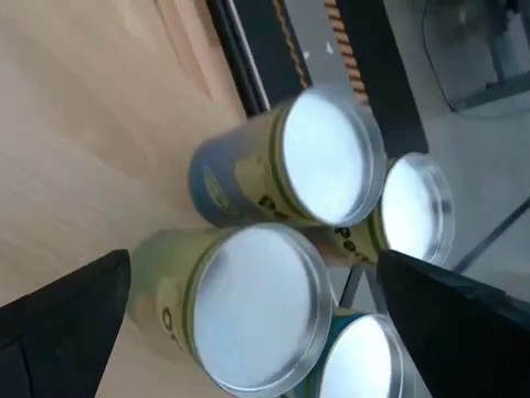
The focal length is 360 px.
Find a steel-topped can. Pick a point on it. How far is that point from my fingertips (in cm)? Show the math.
Where the fingertips would meet: at (260, 262), depth: about 10.9 cm
Steel-topped can: at (409, 226), depth: about 20.3 cm
Forward = object depth - fingertip depth = 20.3 - 10.9 = 9.4 cm
Right of the fingertips: about 9.4 cm
Down from the fingertips: about -0.4 cm
Total distance = sqrt(forward^2 + right^2 + down^2) = sqrt(9.4^2 + 9.4^2 + (-0.4)^2) = 13.3 cm
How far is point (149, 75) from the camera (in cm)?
23.0
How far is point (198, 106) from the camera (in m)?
0.247
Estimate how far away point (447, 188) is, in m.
0.222
